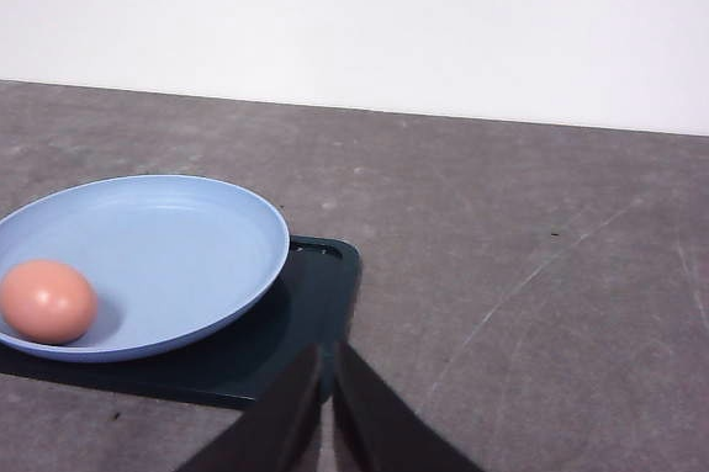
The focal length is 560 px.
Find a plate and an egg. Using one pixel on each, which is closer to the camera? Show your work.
Plate: at (179, 252), depth ≈ 39.2 cm
Egg: at (47, 301), depth ≈ 29.5 cm
Depths: 29.5 < 39.2
Closer to the camera: egg
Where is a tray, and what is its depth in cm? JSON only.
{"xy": [222, 371], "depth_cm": 30.2}
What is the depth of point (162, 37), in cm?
72.4
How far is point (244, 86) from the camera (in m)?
0.738
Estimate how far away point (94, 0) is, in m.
0.716
